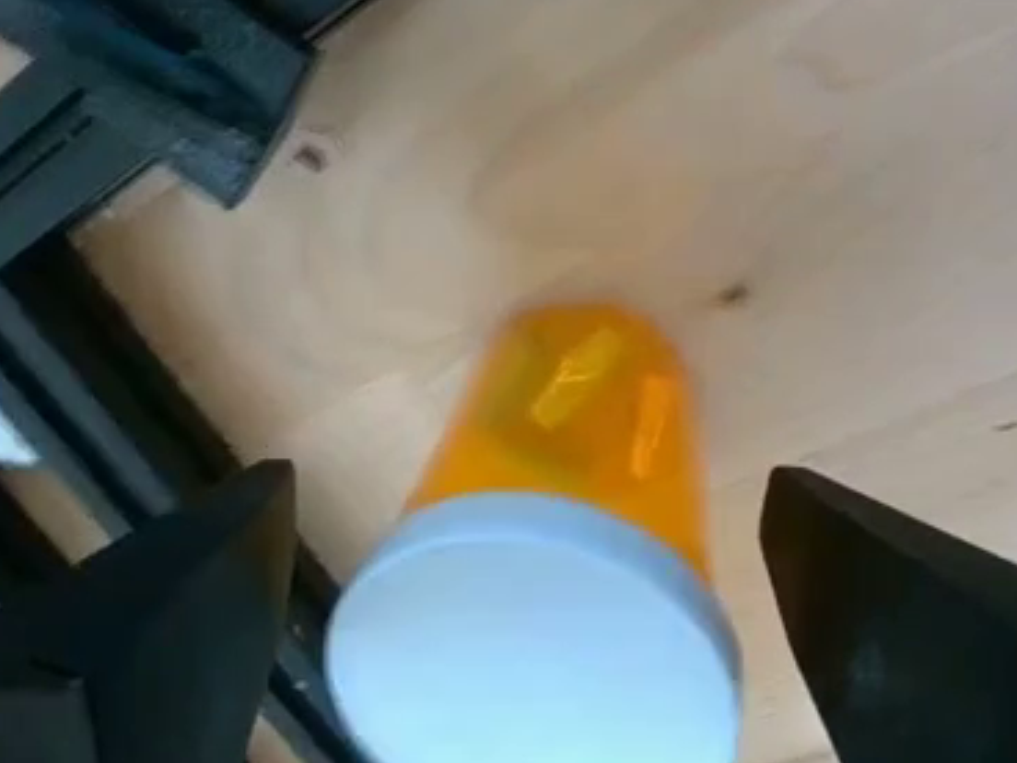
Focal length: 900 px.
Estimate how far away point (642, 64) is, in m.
0.13
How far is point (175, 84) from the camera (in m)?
0.11
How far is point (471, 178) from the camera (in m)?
0.14
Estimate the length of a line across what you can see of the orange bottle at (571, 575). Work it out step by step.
True span ~ 4.3 cm
Opposite edges: (329, 621), (709, 549)
Span in the image = sqrt((709 - 329)**2 + (621 - 549)**2) = 387 px
